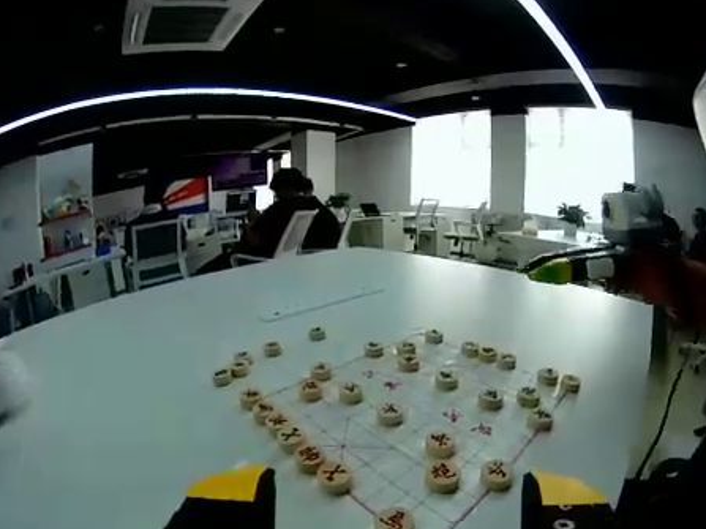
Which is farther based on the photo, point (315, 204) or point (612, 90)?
point (612, 90)

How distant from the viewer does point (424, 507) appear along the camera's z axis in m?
0.186

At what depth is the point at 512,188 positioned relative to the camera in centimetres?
432.1

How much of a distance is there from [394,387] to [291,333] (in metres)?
0.226

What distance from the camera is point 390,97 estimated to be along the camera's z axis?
466.1 centimetres

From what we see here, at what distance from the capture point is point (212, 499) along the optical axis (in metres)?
0.075

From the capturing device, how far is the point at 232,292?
0.808m

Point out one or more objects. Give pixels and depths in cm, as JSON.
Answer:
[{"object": "white table", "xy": [128, 436], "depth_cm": 26.1}, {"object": "red-lined chessboard sheet", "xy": [405, 436], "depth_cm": 27.0}]

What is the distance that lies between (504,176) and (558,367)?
15.354 ft

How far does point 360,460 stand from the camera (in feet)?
0.796

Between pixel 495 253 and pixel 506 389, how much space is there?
4.410 metres

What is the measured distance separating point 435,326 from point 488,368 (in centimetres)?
15.7

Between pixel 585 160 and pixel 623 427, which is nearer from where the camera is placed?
pixel 623 427

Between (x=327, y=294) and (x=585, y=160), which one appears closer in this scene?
(x=327, y=294)

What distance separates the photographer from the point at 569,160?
3650 mm

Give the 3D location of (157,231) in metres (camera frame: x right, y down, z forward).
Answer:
(-1.568, -0.326, 2.332)

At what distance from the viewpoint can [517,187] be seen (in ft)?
13.997

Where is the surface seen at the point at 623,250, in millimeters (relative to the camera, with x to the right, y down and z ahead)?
(294, -30, 279)
